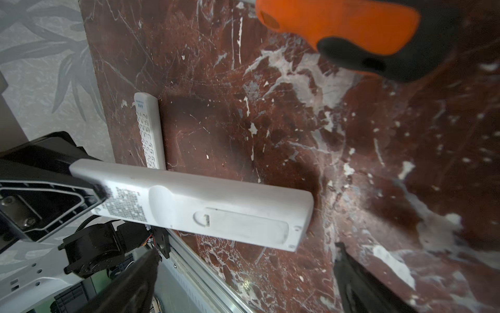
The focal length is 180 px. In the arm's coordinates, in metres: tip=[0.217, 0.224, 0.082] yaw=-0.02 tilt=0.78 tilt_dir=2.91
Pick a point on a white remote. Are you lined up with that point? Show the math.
White remote: pixel (144, 101)
Spot straight below the gripper: (281, 221)
Error right in the image ≈ -0.237 m
Error up in the image ≈ 0.070 m
Image right, in the arm's axes = (cos(yaw), sin(yaw)) = (cos(-0.02), sin(-0.02)) = (1.000, -0.020)
Image up, in the arm's axes = (-sin(yaw), cos(yaw)) = (0.020, 1.000)
Move = error right * image right + error up * image up = -0.237 * (1.000, -0.020) + 0.070 * (0.020, 1.000) = (-0.236, 0.075) m
Target = tip + move = (0.217, 0.224) + (-0.236, 0.075) = (-0.019, 0.299) m
Distance to move = sqrt((-0.236)^2 + 0.075^2) = 0.248 m
Lined up (within 0.02 m)? 0.248 >= 0.02, so no
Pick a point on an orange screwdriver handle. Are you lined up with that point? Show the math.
Orange screwdriver handle: pixel (393, 39)
Spot straight below the gripper: (281, 221)
Error right in the image ≈ 0.040 m
Error up in the image ≈ 0.097 m
Image right, in the arm's axes = (cos(yaw), sin(yaw)) = (cos(-0.02), sin(-0.02)) = (1.000, -0.020)
Image up, in the arm's axes = (-sin(yaw), cos(yaw)) = (0.020, 1.000)
Move = error right * image right + error up * image up = 0.040 * (1.000, -0.020) + 0.097 * (0.020, 1.000) = (0.042, 0.096) m
Target = tip + move = (0.217, 0.224) + (0.042, 0.096) = (0.259, 0.320) m
Distance to move = sqrt(0.042^2 + 0.096^2) = 0.105 m
Lined up (within 0.02 m)? 0.105 >= 0.02, so no
